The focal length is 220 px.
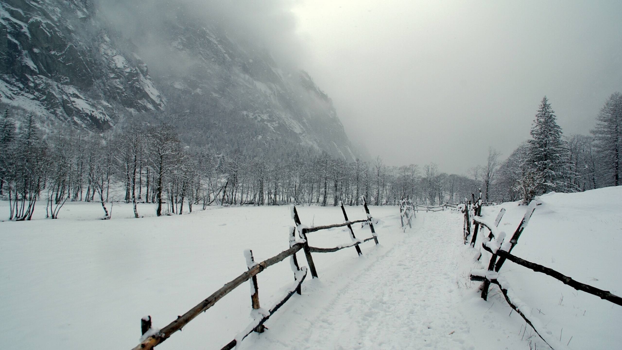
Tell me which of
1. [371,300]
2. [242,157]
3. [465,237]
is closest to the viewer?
[371,300]

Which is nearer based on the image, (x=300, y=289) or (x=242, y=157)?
(x=300, y=289)

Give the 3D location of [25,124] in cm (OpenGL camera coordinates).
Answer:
(-5203, 913, -3959)

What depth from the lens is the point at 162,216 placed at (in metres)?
23.3

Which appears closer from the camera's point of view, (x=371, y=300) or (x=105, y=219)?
(x=371, y=300)

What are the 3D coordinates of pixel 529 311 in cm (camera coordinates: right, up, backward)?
(280, -175, -278)

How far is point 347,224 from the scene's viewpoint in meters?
7.08

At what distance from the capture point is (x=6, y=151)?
2038cm

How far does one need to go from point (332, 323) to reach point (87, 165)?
5595 cm

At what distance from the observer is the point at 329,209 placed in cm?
4012

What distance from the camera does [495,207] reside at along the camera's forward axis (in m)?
19.2

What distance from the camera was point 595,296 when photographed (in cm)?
355

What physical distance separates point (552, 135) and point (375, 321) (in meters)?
34.3

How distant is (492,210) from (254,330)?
20.6 meters

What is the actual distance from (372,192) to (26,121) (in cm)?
7416

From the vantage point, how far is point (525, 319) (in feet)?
9.21

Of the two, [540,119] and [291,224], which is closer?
[291,224]

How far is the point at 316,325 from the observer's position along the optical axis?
3529mm

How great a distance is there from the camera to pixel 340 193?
163 ft

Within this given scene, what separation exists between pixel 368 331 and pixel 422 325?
887 millimetres

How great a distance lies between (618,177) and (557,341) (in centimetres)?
4073

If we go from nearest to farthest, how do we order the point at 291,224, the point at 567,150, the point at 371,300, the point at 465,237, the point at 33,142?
the point at 371,300
the point at 465,237
the point at 291,224
the point at 567,150
the point at 33,142

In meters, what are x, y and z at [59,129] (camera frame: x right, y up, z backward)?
(-63.68, 11.41, -55.06)
